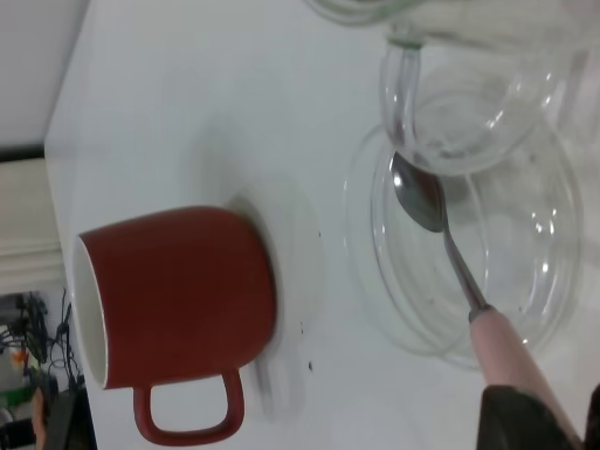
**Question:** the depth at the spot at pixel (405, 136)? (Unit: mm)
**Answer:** approximately 243 mm

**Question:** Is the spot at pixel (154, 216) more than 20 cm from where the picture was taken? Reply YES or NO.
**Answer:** YES

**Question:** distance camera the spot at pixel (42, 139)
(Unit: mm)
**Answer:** approximately 918 mm

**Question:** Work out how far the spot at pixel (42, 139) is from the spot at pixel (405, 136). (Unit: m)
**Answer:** approximately 0.773 m

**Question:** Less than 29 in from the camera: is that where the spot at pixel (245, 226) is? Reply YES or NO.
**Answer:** YES

